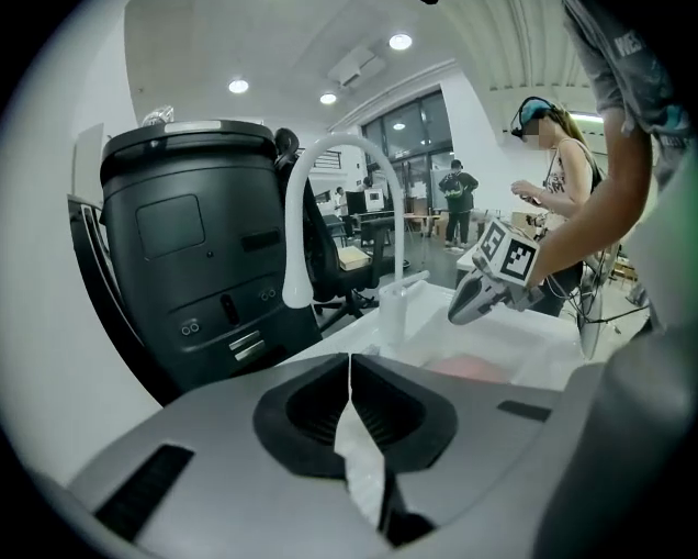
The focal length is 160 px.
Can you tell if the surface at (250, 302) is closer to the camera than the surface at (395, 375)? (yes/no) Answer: no
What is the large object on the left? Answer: It is a big black bin.
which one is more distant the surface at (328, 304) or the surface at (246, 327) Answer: surface at (328, 304)
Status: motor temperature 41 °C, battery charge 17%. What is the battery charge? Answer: The battery charge is 17%.
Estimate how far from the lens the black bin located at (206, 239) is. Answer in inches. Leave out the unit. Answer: 12.5
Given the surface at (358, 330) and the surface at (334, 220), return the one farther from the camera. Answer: surface at (334, 220)
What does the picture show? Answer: A fisheye view of a bright indoor workspace, with a white sink and curved faucet, a large black bin, a gripper with square markers, and people in the background.
